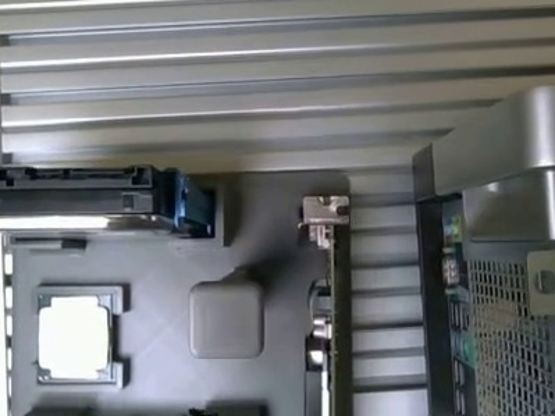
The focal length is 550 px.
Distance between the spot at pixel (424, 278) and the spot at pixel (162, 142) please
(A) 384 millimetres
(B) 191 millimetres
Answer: B
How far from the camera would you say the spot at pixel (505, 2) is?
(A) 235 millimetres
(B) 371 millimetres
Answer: B
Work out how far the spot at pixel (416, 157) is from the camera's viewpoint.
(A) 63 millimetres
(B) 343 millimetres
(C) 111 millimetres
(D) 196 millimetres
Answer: B
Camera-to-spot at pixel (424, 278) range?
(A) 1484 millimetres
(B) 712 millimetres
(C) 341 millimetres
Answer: C
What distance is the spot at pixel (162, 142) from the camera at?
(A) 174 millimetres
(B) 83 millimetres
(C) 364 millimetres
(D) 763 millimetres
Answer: C
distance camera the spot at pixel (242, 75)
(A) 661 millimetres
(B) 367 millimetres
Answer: B
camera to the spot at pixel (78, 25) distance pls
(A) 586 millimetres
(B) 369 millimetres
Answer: B
